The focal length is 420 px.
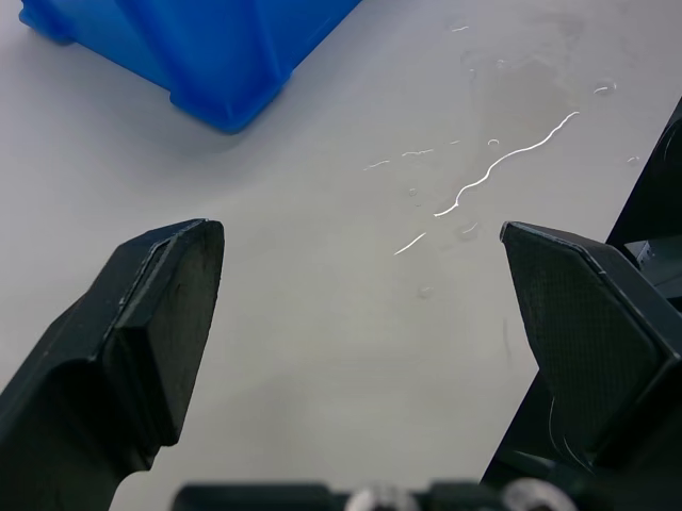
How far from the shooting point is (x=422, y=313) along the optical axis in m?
0.155

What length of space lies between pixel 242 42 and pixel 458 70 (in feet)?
0.358

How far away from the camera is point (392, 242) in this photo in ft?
0.556

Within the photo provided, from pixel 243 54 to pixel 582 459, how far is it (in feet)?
0.595

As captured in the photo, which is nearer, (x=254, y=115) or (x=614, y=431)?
(x=614, y=431)

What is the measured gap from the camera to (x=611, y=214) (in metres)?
0.171

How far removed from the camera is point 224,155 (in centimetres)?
20.1

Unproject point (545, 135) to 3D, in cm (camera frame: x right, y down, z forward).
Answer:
(9.4, -5.4, 19.0)

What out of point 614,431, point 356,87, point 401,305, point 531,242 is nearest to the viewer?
point 614,431

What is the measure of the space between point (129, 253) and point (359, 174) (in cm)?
13.1

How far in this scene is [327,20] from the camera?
0.713 ft

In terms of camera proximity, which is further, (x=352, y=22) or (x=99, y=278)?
(x=352, y=22)

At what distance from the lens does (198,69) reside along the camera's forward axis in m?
0.171

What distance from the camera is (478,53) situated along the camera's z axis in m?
0.217

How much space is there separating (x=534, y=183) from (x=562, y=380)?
12.5cm

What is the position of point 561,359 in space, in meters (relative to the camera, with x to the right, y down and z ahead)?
(0.040, 0.019, 0.075)

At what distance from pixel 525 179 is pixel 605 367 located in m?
0.133

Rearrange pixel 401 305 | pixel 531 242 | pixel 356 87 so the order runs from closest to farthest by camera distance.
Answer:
pixel 531 242 < pixel 401 305 < pixel 356 87

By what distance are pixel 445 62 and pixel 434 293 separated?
0.428 ft

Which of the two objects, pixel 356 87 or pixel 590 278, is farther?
pixel 356 87

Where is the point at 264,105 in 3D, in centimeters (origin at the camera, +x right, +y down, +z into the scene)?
(-3.9, -7.5, 21.3)

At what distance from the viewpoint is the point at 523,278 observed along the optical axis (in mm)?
89

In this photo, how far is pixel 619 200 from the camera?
6.85 inches
